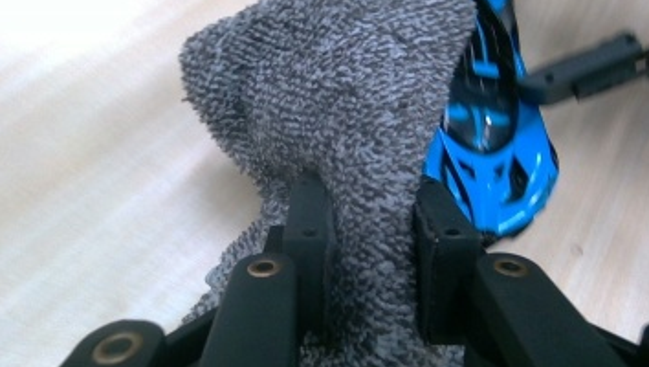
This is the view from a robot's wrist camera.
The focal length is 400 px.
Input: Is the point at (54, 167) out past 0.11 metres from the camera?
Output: Yep
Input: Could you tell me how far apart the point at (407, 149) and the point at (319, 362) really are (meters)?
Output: Approx. 0.044 metres
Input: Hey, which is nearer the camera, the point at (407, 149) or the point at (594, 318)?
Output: The point at (407, 149)
